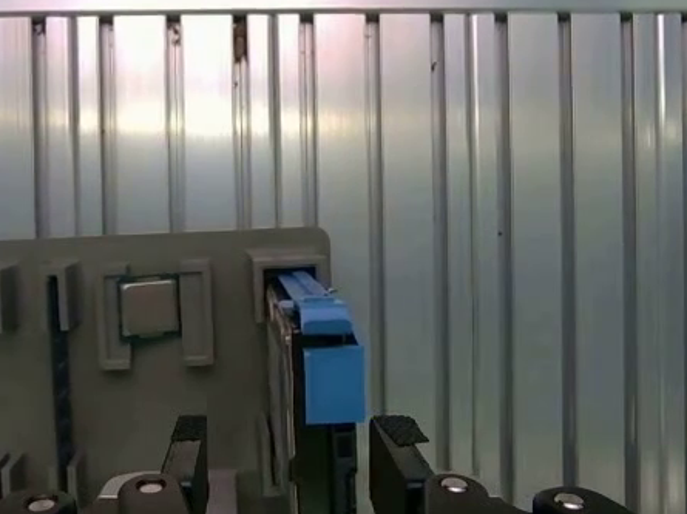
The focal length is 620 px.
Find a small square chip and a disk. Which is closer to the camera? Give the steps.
Small square chip: at (147, 309), depth ≈ 34.8 cm
Disk: at (318, 368), depth ≈ 20.9 cm
Depths: 20.9 < 34.8
Closer: disk
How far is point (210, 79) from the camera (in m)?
0.368
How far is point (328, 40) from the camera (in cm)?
37.0
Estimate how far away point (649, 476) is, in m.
0.379
